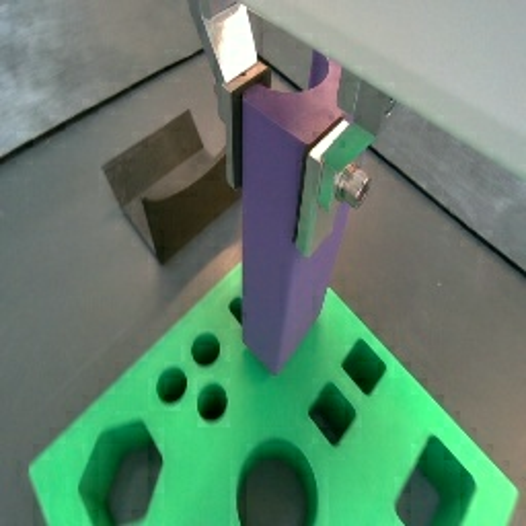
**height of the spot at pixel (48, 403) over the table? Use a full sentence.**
Relative to the table, the height of the spot at pixel (48, 403) is 0 mm.

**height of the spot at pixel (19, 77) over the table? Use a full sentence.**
Measured up from the table, the spot at pixel (19, 77) is at 50 mm.

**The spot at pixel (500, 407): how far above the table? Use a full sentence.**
Relative to the table, the height of the spot at pixel (500, 407) is 0 mm.

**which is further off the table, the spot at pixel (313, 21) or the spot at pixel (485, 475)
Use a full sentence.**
The one that's higher is the spot at pixel (313, 21).

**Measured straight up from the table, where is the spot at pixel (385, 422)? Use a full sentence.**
The spot at pixel (385, 422) is 50 mm above the table.

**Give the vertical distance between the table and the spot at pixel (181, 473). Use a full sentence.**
Relative to the table, the height of the spot at pixel (181, 473) is 50 mm.

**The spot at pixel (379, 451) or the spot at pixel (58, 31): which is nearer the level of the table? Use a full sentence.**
Of the spot at pixel (379, 451) and the spot at pixel (58, 31), the spot at pixel (379, 451) is lower.

